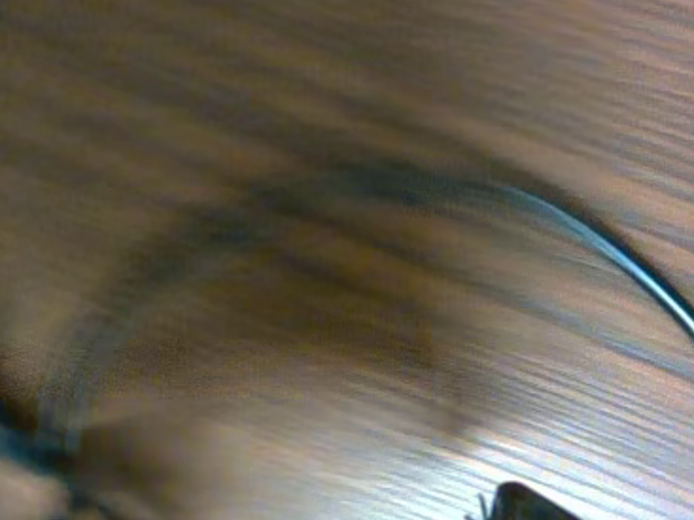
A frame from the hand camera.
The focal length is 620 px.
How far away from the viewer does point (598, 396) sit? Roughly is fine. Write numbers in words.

twelve centimetres

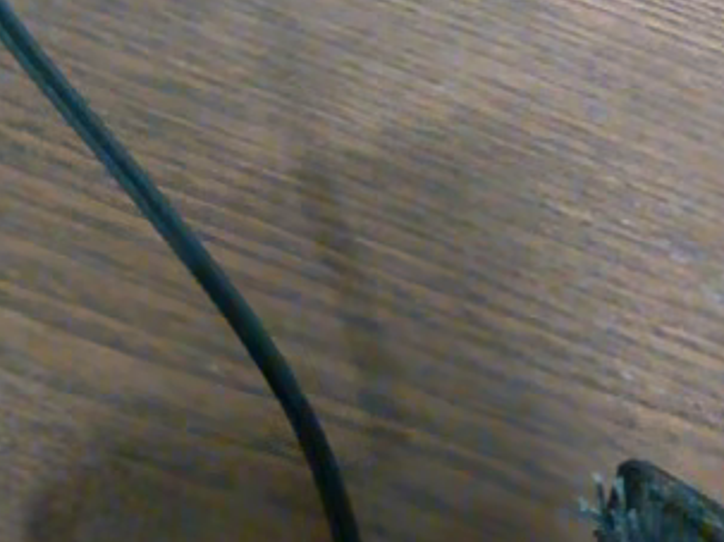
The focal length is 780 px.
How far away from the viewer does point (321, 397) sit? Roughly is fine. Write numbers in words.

twelve centimetres

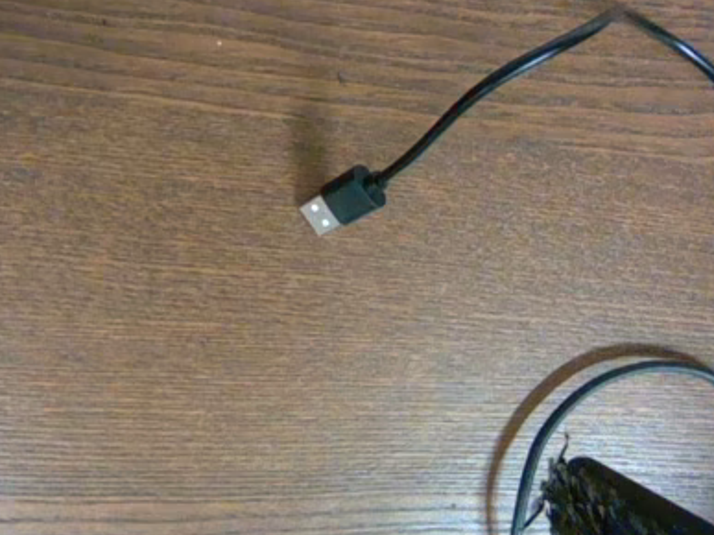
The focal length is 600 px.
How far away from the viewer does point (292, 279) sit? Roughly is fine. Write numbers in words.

twenty centimetres

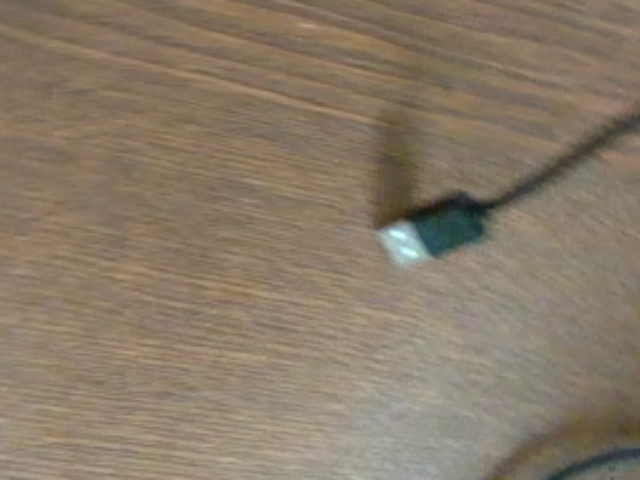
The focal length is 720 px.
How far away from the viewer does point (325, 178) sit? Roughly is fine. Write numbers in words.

twenty centimetres

